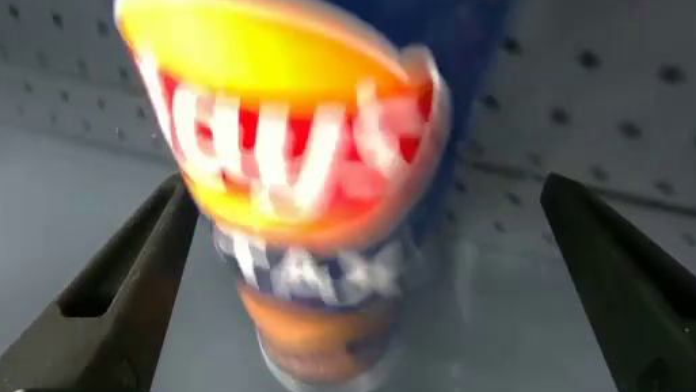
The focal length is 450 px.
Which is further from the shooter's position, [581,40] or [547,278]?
[547,278]

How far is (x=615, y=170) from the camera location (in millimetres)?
182

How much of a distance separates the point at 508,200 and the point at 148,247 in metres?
0.17

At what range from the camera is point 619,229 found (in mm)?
93

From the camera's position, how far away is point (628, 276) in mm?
84

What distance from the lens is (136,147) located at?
0.28m

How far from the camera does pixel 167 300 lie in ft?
0.31

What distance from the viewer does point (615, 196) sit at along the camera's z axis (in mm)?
194

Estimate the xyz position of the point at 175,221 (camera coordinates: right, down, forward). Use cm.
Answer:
(-3.9, 0.6, 9.9)

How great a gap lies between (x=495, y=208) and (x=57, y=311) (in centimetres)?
19.4

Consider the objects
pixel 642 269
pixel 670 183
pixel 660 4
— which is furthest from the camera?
pixel 670 183

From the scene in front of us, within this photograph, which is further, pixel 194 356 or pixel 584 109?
pixel 194 356

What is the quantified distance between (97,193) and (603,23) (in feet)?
0.94

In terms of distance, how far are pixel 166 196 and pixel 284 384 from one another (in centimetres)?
13.8

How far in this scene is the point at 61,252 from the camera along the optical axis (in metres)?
0.26

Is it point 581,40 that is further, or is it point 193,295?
point 193,295

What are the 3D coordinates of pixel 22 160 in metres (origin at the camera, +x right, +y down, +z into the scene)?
(-0.223, -0.024, 0.297)

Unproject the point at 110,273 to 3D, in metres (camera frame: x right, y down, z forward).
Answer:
(-0.045, 0.015, 0.083)

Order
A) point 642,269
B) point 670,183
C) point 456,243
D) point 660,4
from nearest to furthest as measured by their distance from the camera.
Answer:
point 642,269 → point 660,4 → point 670,183 → point 456,243

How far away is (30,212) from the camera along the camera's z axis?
278mm

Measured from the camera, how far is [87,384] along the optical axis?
6.6 centimetres

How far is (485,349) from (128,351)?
178mm

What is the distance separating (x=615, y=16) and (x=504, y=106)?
0.156ft
